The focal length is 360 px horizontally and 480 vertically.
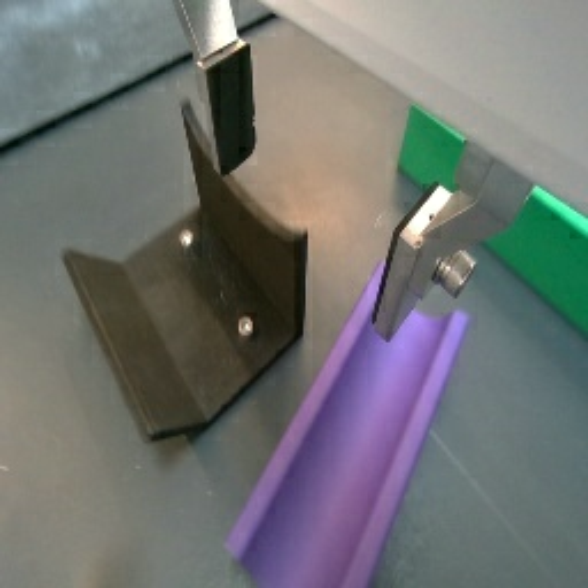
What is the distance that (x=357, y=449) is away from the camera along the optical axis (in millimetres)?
192

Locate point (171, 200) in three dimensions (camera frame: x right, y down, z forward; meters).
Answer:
(-0.098, -0.059, 0.301)

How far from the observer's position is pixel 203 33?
0.138 m

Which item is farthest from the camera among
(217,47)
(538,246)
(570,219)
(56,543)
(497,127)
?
(538,246)

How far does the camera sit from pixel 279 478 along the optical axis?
16.8 centimetres

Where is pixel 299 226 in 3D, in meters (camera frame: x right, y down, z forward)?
(0.010, -0.041, 0.287)

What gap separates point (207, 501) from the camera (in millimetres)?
196

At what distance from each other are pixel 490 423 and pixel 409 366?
5.7 centimetres

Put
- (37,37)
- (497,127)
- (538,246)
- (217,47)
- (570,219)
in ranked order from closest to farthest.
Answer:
(497,127) < (217,47) < (570,219) < (538,246) < (37,37)

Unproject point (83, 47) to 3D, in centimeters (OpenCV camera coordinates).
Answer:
(-20.2, -18.4, 35.3)

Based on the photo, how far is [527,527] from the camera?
0.619 feet

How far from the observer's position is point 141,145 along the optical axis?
33.4 cm

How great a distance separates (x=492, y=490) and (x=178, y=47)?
0.416 metres

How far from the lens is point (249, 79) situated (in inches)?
6.10

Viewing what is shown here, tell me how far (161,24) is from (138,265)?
0.779 feet

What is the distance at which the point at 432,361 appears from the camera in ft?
0.645

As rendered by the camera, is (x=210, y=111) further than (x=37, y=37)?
No

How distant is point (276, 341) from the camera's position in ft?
0.764

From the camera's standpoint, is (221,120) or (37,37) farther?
(37,37)

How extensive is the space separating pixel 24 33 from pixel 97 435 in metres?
0.305

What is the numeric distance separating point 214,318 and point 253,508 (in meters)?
0.105

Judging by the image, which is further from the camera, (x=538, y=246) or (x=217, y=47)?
(x=538, y=246)

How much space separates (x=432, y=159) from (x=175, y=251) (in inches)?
8.20
